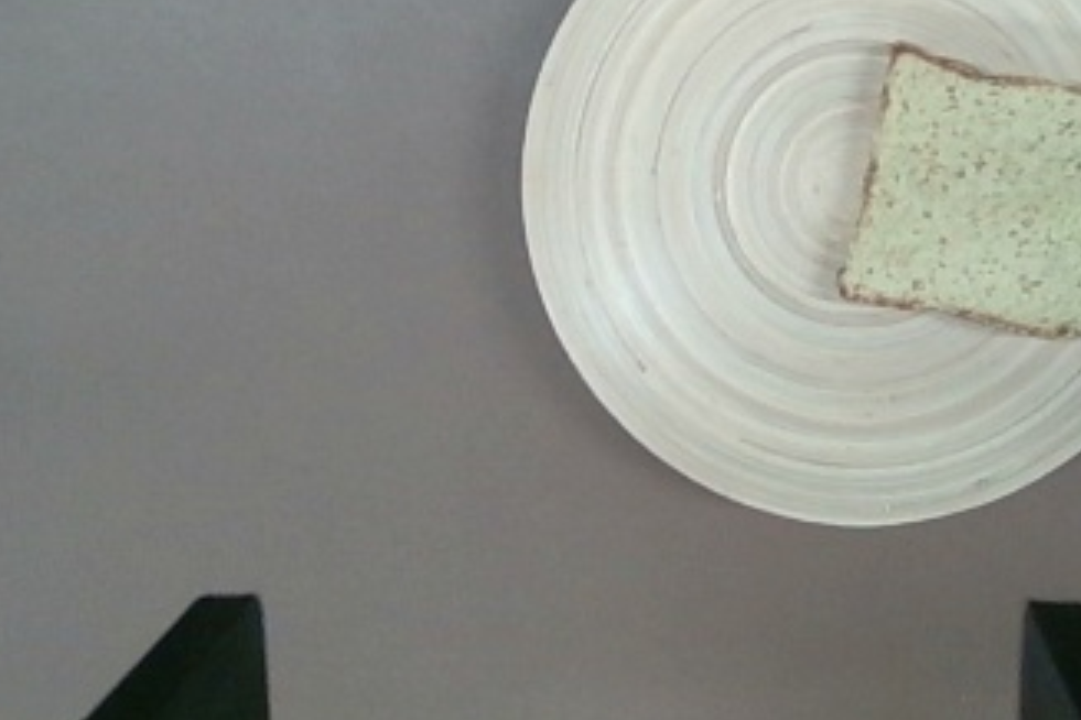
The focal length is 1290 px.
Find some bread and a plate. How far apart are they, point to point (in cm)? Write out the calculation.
Bread: pixel (1026, 203), depth ≈ 55.1 cm
Plate: pixel (702, 110), depth ≈ 57.9 cm
Difference in the image plane ≈ 14.6 cm
Depth difference = 57.9 - 55.1 = 2.8 cm
Straight-line distance = √(difference in the image plane² + depth difference²) = √(14.6² + 2.8²) = 14.9 cm
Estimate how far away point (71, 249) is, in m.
0.609
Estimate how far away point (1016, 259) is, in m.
0.554
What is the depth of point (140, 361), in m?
0.615
